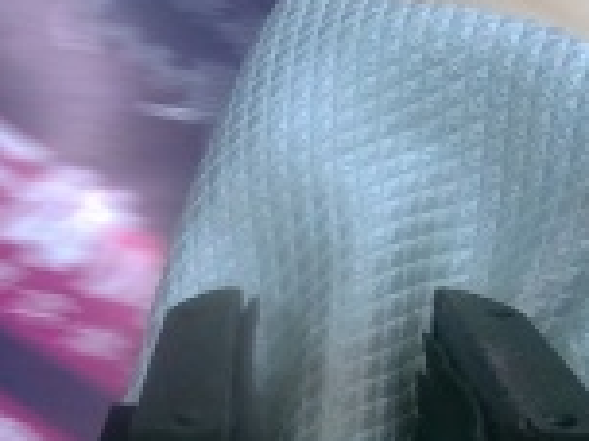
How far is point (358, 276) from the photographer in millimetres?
104

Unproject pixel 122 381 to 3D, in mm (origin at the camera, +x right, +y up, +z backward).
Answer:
(-24, -23, -116)

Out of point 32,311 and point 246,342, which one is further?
point 32,311

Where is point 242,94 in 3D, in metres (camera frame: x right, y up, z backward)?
(-0.008, 0.018, -0.126)

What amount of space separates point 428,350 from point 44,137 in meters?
0.074

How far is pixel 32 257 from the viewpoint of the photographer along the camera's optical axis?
125 mm

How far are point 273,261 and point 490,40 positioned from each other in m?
0.048

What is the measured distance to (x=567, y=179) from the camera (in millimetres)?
115

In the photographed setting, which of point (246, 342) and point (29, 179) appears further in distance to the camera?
point (29, 179)

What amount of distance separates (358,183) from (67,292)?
0.045 metres

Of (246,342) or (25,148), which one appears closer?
(246,342)

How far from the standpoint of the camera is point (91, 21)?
0.485 feet

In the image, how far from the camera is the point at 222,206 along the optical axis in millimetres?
113

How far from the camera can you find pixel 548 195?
11.5 centimetres

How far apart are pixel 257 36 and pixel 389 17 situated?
0.026 meters

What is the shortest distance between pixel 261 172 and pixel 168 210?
0.017 m

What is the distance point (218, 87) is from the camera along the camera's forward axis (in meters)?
0.140

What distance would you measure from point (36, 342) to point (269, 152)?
4.3 centimetres

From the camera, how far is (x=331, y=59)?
0.417 ft

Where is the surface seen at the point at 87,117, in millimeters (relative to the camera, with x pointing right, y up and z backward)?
(-34, 16, -137)

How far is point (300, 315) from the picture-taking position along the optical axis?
0.102 metres
